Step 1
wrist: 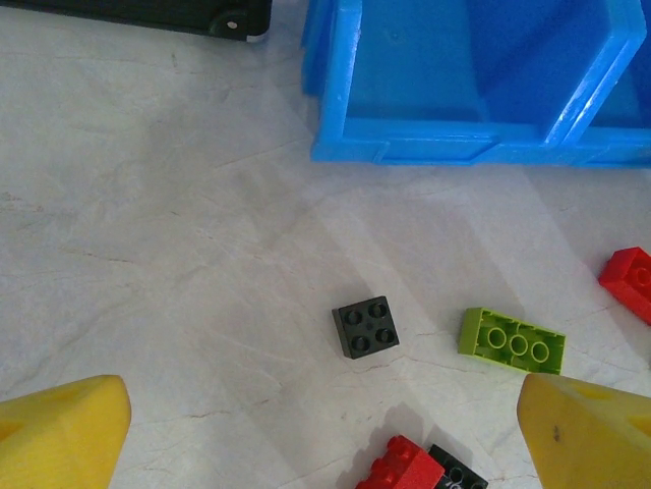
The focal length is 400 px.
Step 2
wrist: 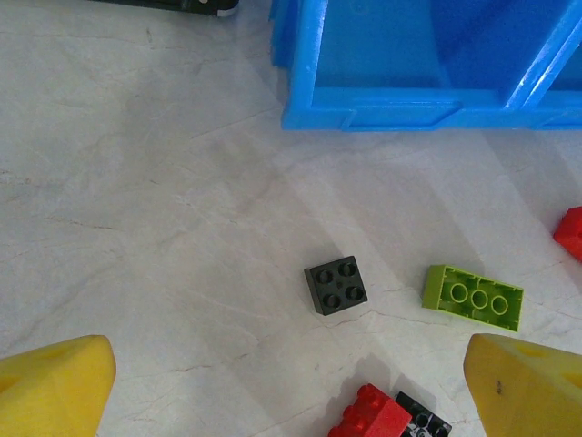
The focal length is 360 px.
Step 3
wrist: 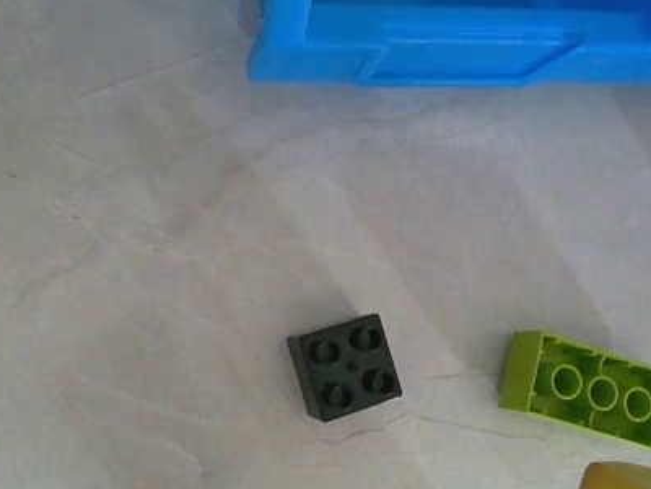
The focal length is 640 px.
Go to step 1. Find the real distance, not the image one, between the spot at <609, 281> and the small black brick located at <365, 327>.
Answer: 192 mm
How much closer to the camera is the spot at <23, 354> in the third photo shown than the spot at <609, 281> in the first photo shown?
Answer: 76 mm
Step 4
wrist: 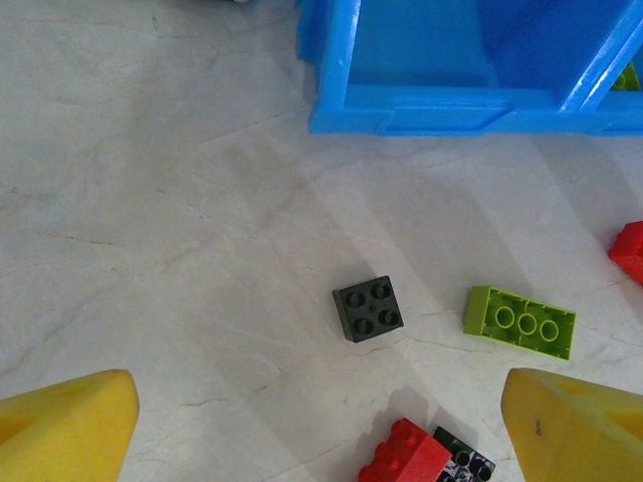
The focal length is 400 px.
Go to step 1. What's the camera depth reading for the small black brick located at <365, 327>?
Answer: 242 mm
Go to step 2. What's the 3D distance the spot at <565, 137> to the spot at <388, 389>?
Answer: 261 mm
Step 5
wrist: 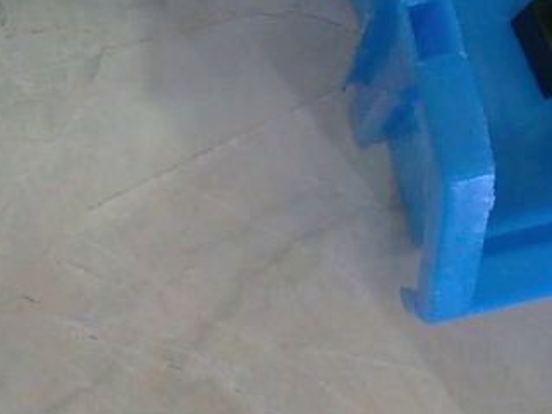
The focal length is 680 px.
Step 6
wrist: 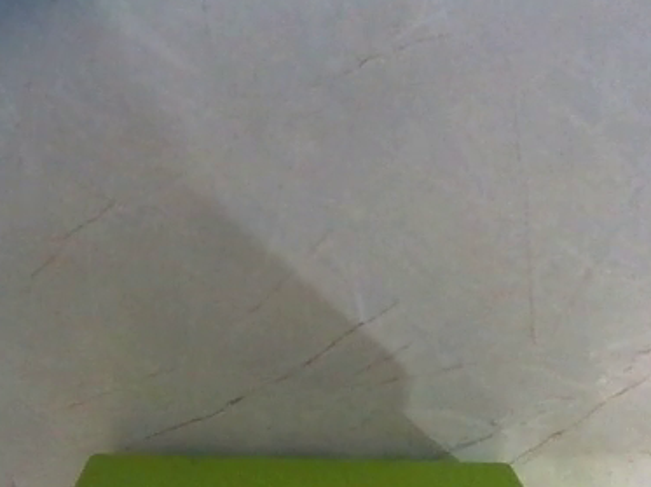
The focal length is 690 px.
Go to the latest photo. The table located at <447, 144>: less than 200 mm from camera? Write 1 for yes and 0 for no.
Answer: 1
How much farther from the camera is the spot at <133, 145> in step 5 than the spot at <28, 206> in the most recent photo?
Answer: 152 mm
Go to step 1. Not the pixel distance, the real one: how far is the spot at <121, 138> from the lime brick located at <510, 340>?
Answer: 281 mm
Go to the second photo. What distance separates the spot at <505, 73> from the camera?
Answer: 226 mm
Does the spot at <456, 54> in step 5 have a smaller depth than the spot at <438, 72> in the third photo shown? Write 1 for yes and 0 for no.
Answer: 1
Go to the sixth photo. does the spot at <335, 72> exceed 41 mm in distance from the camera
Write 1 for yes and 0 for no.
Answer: 1
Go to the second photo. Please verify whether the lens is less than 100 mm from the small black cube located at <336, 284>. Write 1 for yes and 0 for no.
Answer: 0
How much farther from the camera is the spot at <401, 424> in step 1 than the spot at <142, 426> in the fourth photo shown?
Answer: 41 mm
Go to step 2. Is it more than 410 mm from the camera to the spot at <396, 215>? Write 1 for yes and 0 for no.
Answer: 0
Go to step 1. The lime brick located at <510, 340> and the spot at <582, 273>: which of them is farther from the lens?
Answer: the spot at <582, 273>
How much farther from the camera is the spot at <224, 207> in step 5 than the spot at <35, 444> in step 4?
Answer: 184 mm
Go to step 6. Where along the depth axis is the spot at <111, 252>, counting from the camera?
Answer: 97 mm
